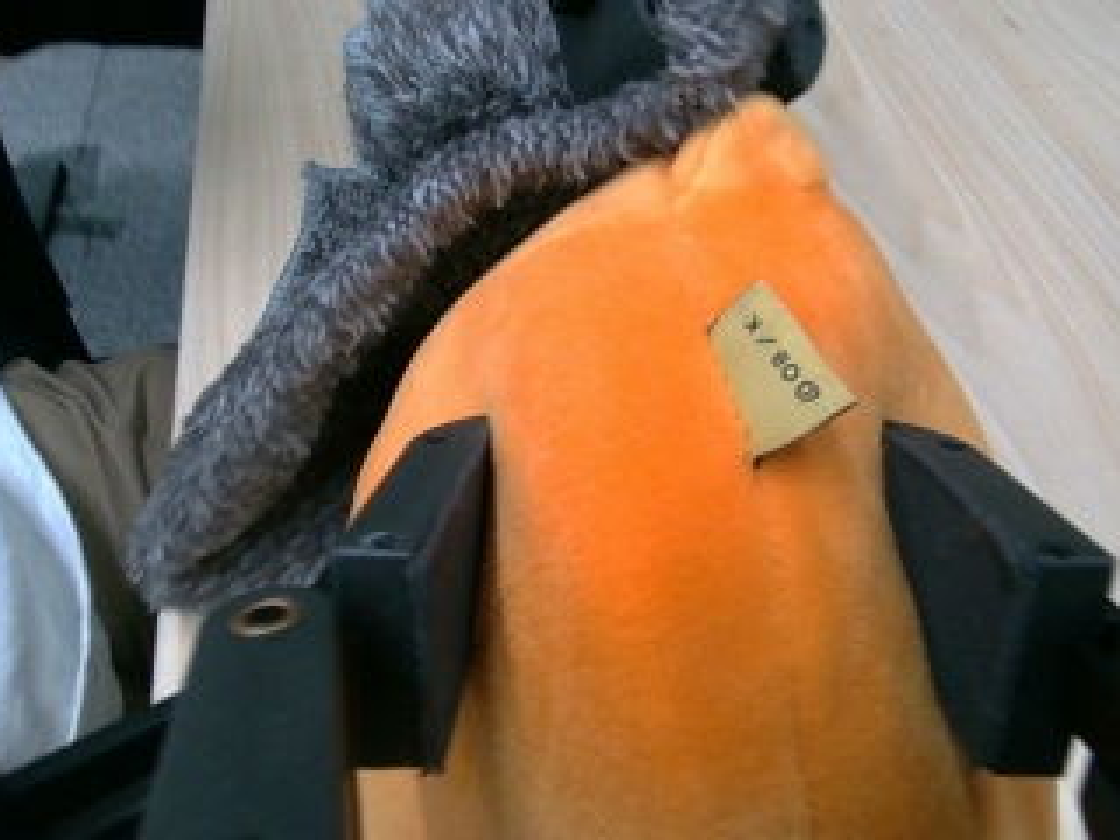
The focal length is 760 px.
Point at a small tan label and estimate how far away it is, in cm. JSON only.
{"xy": [792, 393], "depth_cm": 8.3}
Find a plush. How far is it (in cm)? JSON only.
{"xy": [698, 694], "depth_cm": 7.3}
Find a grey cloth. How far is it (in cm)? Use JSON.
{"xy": [481, 148], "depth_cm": 13.0}
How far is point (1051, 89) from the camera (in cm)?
31.0
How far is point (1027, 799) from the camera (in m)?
0.078
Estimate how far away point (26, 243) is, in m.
0.421
